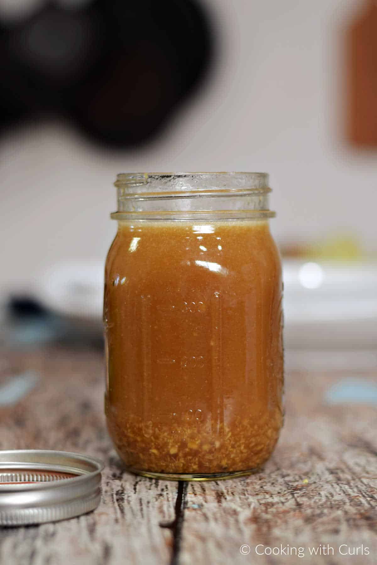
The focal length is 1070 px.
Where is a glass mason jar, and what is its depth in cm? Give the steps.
Pixel: (194, 324)
Endpoints: (192, 173), (194, 478)
Apparent size = sqrt((194 - 192)**2 + (478 - 173)**2) = 305 px
Actual size ~ 13.0 cm
Depth = focal length * actual size / apparent size = 1070 * 13.0 / 305 = 45.6 cm
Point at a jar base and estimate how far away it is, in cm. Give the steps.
Pixel: (194, 475)
Endpoints: (126, 469), (261, 469)
Apparent size = 261 - 126 = 135 px
Actual size ~ 5.7 cm
Depth = focal length * actual size / apparent size = 1070 * 5.7 / 135 = 45.2 cm
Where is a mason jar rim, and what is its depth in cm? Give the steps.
Pixel: (196, 178)
Endpoints: (116, 178), (268, 180)
Apparent size = sqrt((268 - 116)**2 + (180 - 178)**2) = 152 px
Actual size ~ 6.6 cm
Depth = focal length * actual size / apparent size = 1070 * 6.6 / 152 = 46.5 cm
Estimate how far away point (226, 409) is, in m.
0.451
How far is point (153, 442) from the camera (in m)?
0.452
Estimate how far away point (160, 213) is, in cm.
46.0
